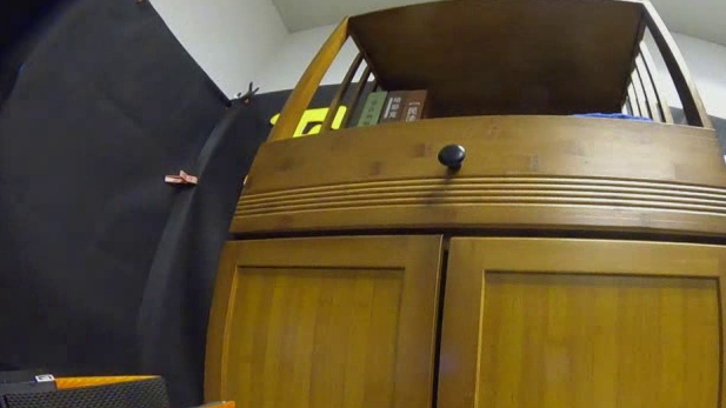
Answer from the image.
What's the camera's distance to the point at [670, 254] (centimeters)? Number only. 23.2
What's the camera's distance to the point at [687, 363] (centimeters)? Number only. 18.4
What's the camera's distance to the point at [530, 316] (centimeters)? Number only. 26.4
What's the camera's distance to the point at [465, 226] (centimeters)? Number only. 32.7
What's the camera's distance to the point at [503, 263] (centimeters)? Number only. 29.4
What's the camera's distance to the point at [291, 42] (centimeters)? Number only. 194.3
